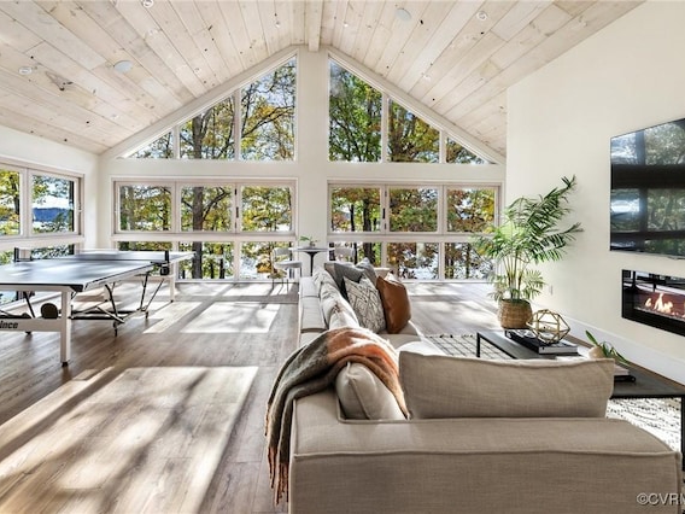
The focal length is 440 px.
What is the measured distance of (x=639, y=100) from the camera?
12.3 feet

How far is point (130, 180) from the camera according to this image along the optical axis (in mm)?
7985

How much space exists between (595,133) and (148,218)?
717cm

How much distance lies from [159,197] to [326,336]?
24.8ft

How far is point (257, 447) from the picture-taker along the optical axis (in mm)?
2272

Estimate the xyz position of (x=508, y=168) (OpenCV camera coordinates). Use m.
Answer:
(2.27, -1.22, 6.08)

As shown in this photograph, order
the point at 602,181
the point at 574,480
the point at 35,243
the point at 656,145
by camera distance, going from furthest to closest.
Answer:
1. the point at 35,243
2. the point at 602,181
3. the point at 656,145
4. the point at 574,480

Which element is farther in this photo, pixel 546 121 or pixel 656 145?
pixel 546 121

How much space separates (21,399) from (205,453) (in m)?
1.53

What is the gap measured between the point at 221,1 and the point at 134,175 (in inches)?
155

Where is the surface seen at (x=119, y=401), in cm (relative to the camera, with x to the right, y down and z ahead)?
(-146, 95, 281)

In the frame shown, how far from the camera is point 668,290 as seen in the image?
3.43m

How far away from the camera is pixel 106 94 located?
5.75 metres

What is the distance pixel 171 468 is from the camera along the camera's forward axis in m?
2.04

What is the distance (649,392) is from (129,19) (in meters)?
5.39

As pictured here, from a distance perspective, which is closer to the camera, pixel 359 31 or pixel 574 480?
pixel 574 480

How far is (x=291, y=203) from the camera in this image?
27.2ft

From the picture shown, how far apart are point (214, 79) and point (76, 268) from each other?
4.52 metres

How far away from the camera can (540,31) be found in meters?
4.63

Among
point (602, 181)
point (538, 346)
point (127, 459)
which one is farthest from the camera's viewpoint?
point (602, 181)

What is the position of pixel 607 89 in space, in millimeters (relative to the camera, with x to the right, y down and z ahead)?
(2442, -1545, 4128)

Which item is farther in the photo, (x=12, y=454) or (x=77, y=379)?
(x=77, y=379)

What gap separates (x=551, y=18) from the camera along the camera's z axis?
4368 mm
